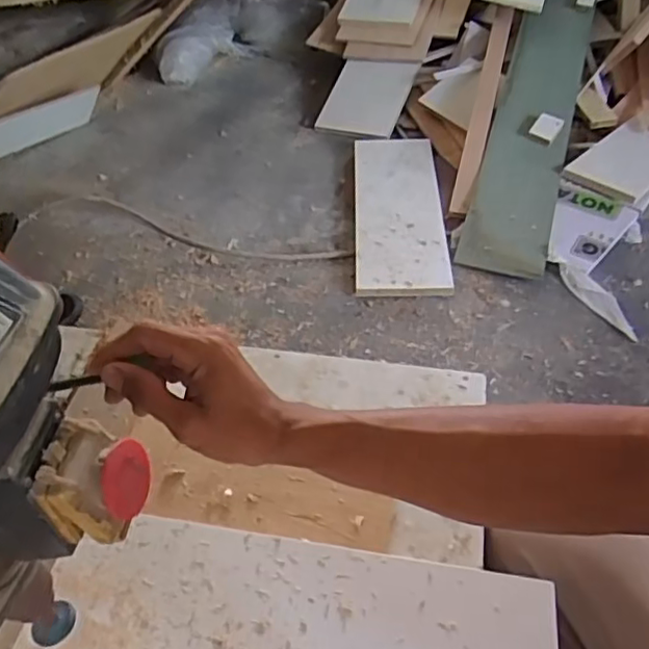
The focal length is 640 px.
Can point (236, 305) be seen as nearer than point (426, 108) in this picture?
Yes

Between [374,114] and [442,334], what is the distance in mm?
655

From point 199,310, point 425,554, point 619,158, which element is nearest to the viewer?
point 425,554

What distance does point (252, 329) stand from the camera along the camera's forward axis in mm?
1070

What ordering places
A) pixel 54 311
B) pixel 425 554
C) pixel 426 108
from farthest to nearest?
pixel 426 108 > pixel 425 554 > pixel 54 311

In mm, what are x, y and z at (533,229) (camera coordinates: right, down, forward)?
(382, -174, 1170)

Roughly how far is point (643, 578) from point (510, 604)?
109 mm

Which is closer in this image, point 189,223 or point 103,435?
point 103,435

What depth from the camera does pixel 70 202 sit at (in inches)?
52.07

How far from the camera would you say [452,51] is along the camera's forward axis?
4.828ft

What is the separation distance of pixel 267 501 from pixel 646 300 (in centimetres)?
78.4

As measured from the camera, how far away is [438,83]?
1.413 metres

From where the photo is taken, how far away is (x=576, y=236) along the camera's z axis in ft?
3.767

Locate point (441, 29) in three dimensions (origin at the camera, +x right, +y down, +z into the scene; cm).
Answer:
(26.9, -67.7, 146.9)

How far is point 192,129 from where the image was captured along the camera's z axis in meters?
1.462

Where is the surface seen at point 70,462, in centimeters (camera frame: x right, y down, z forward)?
(-12.8, 6.9, 32.2)

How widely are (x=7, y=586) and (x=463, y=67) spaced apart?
4.366 feet

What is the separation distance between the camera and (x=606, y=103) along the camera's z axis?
55.08 inches

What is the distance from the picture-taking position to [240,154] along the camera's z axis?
57.26 inches

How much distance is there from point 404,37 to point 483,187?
1.636 ft

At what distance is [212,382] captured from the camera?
40.9 cm

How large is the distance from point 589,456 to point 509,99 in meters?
1.130

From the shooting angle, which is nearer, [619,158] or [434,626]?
[434,626]
